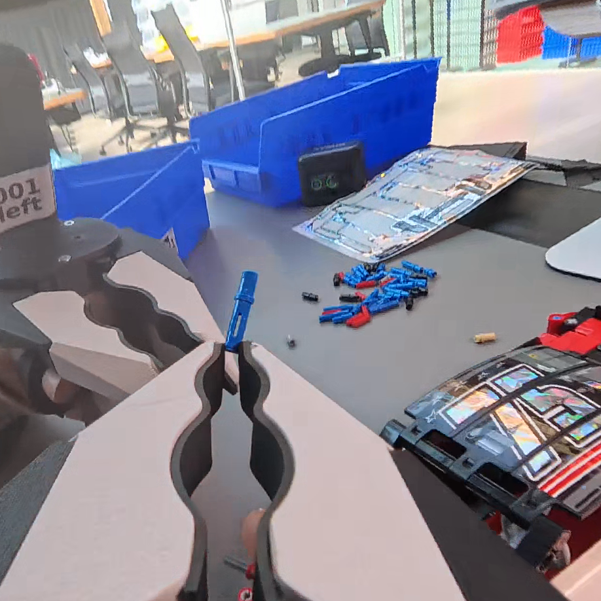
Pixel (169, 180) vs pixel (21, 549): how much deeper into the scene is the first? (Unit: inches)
19.5
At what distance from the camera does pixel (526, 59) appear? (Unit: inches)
200.9
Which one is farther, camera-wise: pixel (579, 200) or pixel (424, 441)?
pixel (579, 200)
